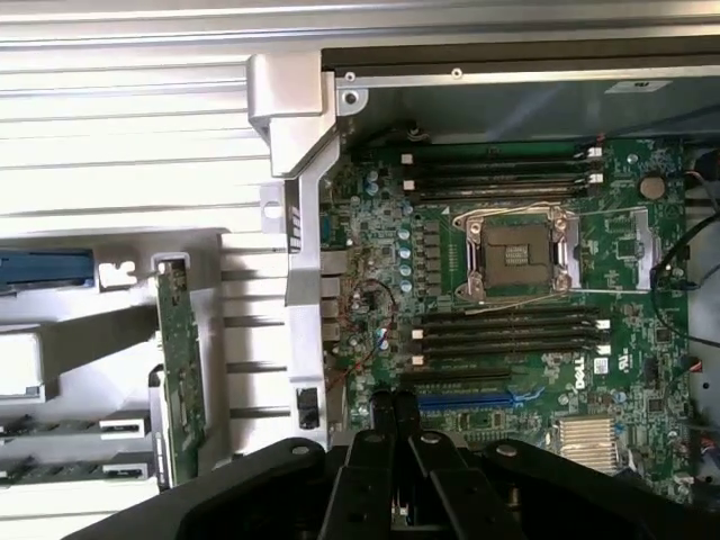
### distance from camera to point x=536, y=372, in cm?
About 36.2 centimetres.

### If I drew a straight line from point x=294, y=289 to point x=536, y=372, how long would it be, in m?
Straight line: 0.242 metres.

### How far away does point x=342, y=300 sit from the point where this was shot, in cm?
Somewhere near 35.6 centimetres.

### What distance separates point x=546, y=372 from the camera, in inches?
Point x=546, y=372 sits about 14.3 inches away.

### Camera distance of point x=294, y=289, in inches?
About 8.4 inches from the camera.

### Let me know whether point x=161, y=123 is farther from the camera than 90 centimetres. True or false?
False.

